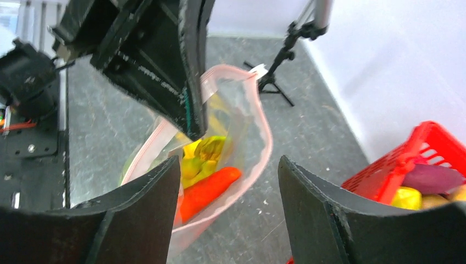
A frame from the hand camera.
| the red basket near 431,143 left-right relation to gripper | right |
| jaw tips to the red basket near 431,143 forward along the gripper's pointing direction | 16.7 centimeters |
| forward fingertip travel left to the orange carrot near 225,178 | 4.9 centimeters |
